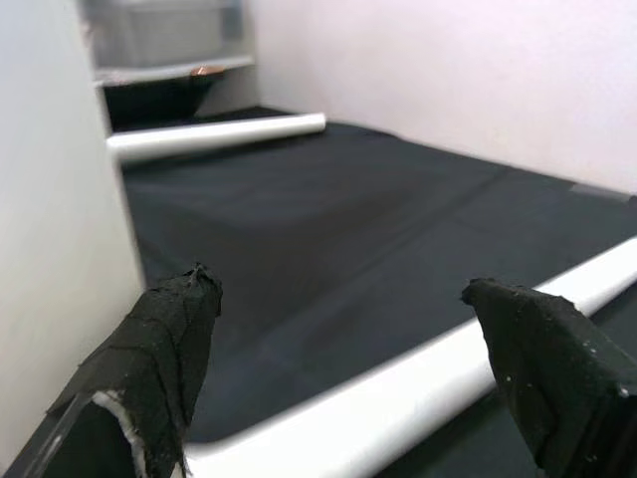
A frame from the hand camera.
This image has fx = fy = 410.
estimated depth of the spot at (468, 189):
45.8 cm
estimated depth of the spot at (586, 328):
7.1 cm
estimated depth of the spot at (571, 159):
53.8 cm
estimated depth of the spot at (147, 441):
6.4 cm
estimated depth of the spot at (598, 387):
6.2 cm
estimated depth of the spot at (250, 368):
22.9 cm
